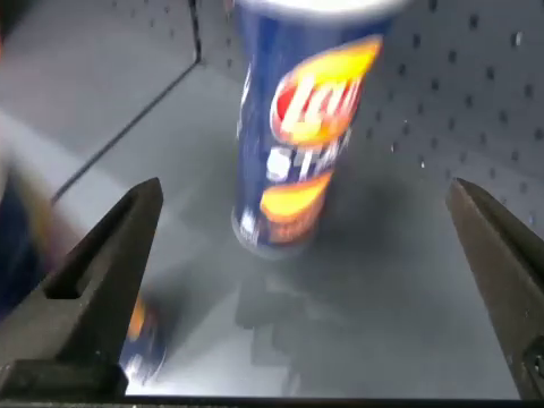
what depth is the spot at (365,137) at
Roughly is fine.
33 cm
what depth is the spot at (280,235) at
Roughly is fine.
25 cm
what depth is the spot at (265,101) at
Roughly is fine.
15 cm
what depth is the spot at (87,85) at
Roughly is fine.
36 cm
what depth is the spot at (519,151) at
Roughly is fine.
27 cm
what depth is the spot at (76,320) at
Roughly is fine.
7 cm
